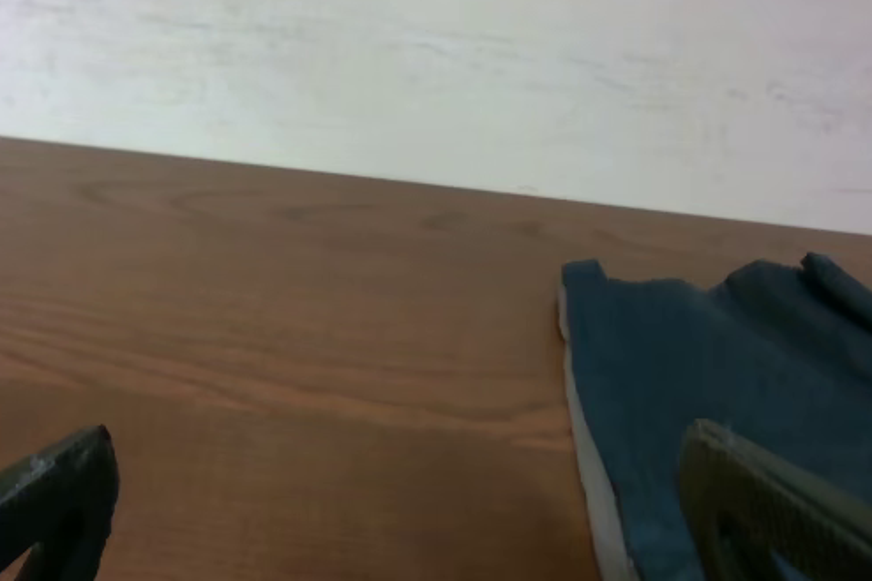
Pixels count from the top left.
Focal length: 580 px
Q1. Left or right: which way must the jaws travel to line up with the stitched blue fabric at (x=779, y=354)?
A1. Right.

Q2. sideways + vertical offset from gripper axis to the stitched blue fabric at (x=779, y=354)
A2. It's 24.7 centimetres right and 13.5 centimetres down in the gripper's frame.

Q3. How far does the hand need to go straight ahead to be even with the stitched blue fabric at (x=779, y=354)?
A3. I'd say 23.7 centimetres.

